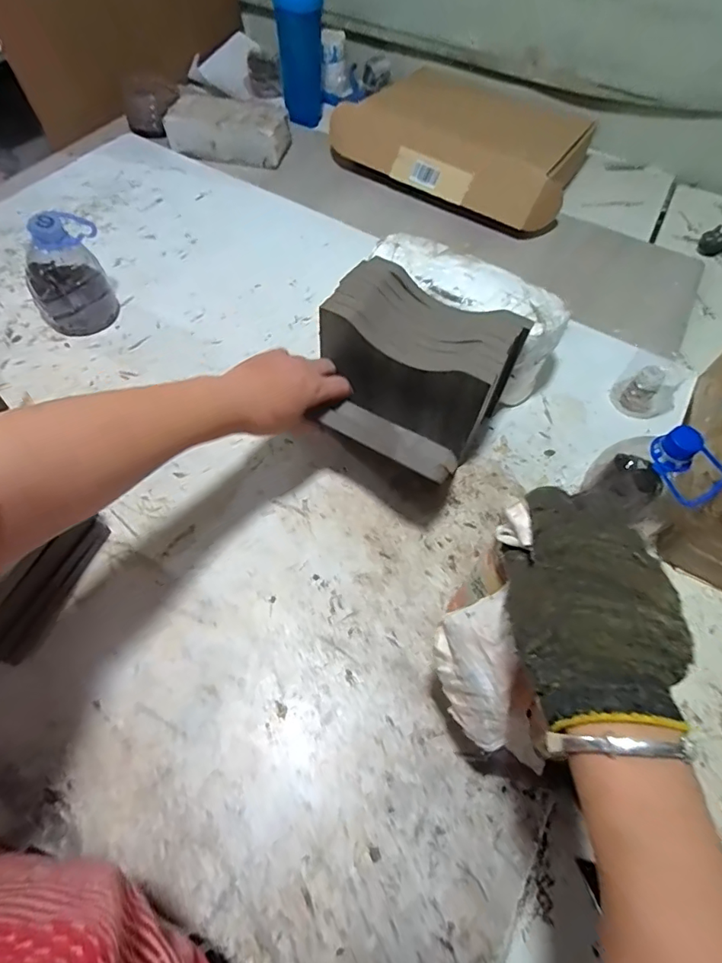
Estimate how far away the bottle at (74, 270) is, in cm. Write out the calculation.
Edge pixels: (48, 211), (85, 336)
Physical span ≈ 16.8 cm
Span in the image = √((85 - 48)² + (336 - 211)²) = 130 px
Focal length ≈ 500 px
Distance from the camera = focal length × physical span / span in the image = 500 × 16.8 / 130 = 64.6 cm
